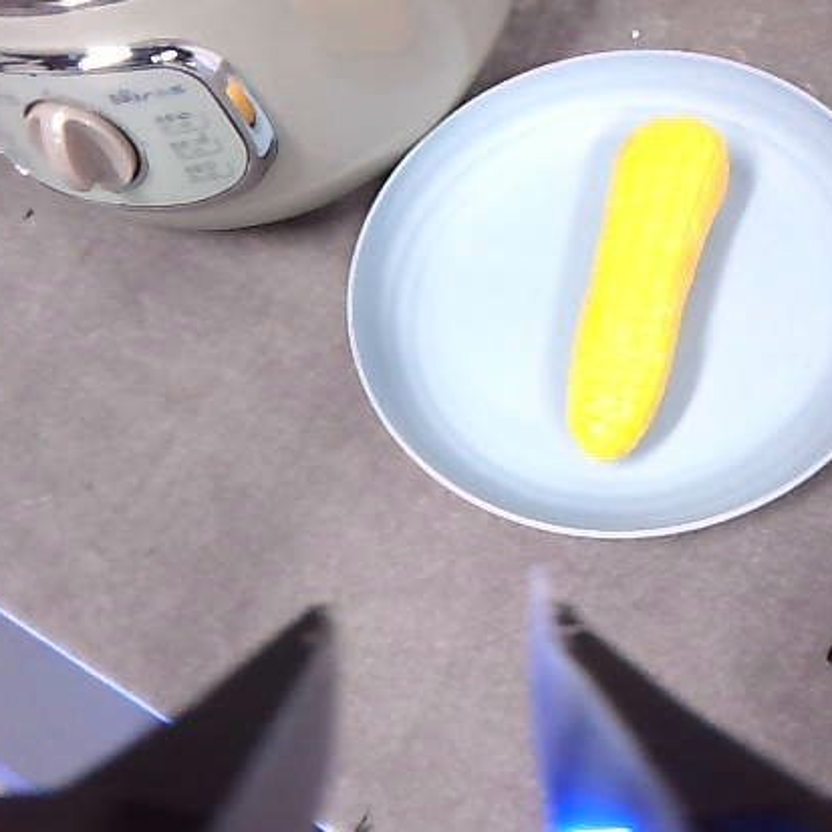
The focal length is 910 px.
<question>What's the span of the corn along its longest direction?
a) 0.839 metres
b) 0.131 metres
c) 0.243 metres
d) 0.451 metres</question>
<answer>b</answer>
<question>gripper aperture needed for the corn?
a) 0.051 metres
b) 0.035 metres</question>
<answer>b</answer>
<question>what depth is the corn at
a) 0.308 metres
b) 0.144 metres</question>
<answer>a</answer>
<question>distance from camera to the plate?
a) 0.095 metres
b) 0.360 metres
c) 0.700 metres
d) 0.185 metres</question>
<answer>b</answer>
